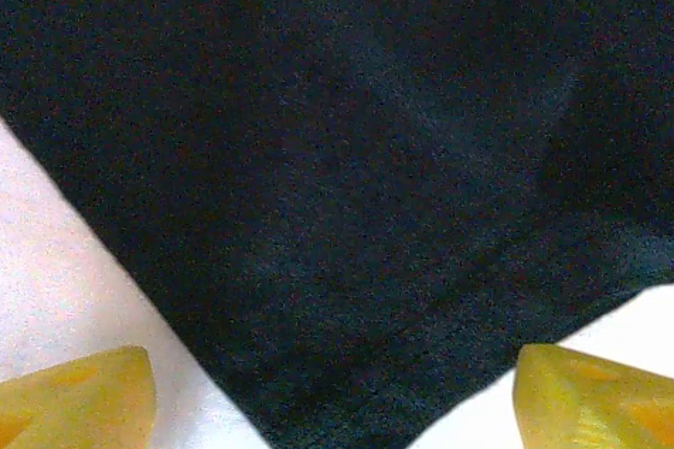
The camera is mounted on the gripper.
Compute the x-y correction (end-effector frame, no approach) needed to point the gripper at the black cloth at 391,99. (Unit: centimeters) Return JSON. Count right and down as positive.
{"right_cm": 1.0, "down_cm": -3.9}

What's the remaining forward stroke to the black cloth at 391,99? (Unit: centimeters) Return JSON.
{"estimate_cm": 2.8}

